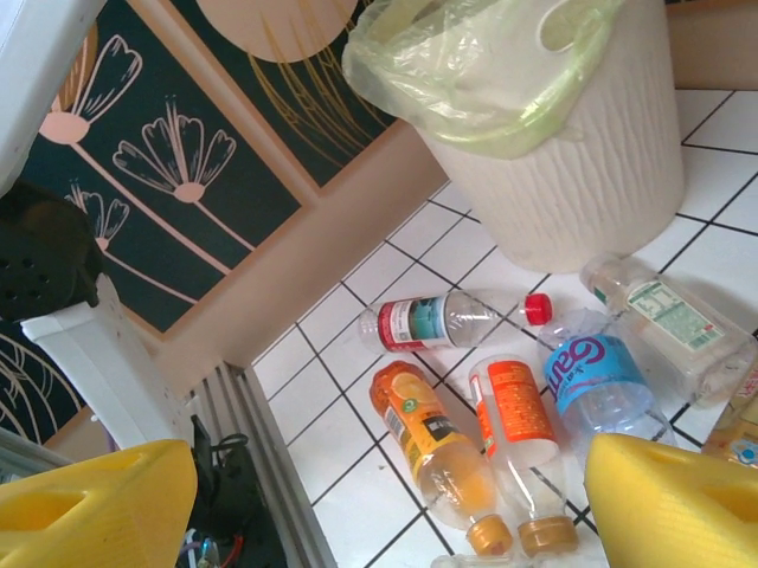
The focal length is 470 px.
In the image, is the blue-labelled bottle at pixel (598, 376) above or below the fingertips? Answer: above
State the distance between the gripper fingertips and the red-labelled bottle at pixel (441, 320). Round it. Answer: ~41 centimetres
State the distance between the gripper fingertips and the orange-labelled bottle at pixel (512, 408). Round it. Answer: ~32 centimetres
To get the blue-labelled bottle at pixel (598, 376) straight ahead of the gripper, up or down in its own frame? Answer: down
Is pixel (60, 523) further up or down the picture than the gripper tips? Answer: down
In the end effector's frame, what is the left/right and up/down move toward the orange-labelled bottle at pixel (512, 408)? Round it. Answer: right: 11 centimetres / down: 19 centimetres
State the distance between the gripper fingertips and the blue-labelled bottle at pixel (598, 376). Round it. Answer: ~31 centimetres
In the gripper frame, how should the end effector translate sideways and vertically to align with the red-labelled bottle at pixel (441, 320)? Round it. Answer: right: 6 centimetres / down: 18 centimetres
